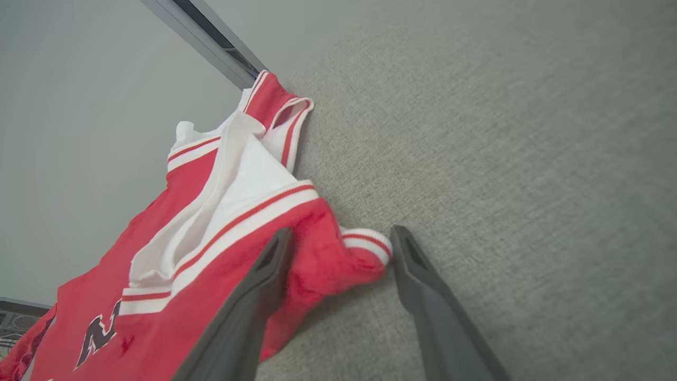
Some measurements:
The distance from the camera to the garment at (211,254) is 0.118 m.
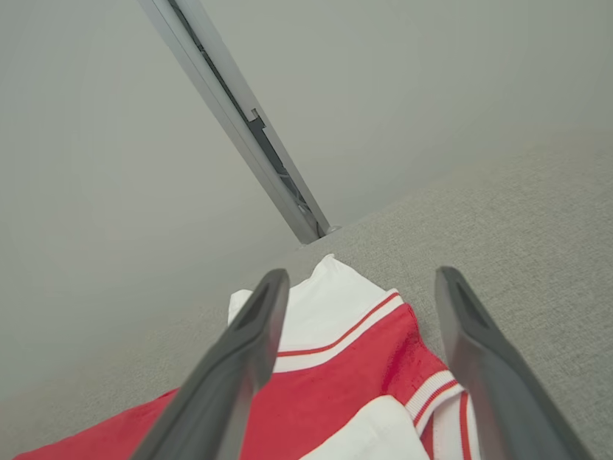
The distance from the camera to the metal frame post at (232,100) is 0.650 m.
